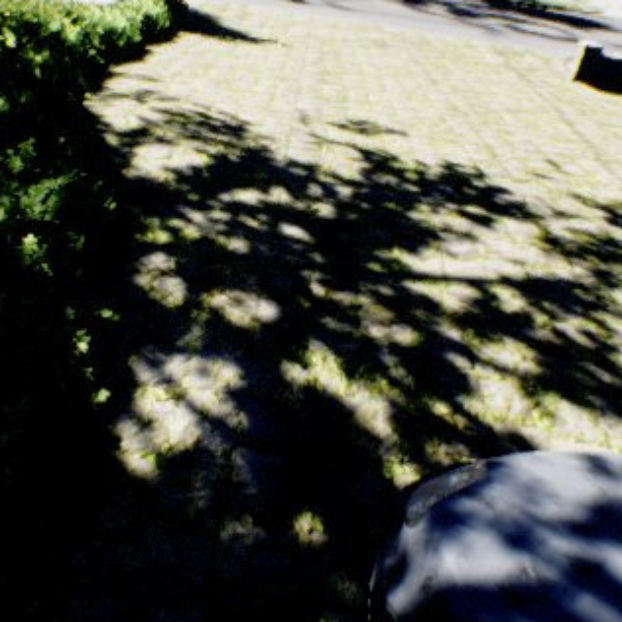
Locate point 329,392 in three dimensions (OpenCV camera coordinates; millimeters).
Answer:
(104, 507, 4148)

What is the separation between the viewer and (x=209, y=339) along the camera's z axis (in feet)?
14.3

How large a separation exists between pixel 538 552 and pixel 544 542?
58mm

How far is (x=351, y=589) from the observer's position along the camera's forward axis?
3124 millimetres

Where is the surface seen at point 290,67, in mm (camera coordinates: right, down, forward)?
(-423, -4767, 11892)

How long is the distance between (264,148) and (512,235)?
2885 mm

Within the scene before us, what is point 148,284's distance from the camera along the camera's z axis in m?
4.72

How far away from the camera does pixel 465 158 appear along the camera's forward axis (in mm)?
8034

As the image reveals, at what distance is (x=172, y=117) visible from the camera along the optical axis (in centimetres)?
760

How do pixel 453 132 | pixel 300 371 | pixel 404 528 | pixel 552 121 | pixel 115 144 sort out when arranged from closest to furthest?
pixel 404 528, pixel 300 371, pixel 115 144, pixel 453 132, pixel 552 121

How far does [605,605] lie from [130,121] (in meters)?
6.79

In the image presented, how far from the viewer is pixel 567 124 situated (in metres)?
11.0

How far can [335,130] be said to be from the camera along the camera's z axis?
8.24 m

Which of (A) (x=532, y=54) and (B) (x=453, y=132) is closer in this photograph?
(B) (x=453, y=132)

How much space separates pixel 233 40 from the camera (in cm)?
1396

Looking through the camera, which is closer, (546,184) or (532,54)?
(546,184)

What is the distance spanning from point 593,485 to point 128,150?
18.2 ft

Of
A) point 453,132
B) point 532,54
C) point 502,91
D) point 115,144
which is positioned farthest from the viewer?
point 532,54

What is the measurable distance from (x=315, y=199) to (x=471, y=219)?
1.61 meters

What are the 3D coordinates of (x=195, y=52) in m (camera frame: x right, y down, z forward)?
(-2.30, -5.15, 11.89)

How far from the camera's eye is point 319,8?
19569 mm

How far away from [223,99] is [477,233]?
447 cm
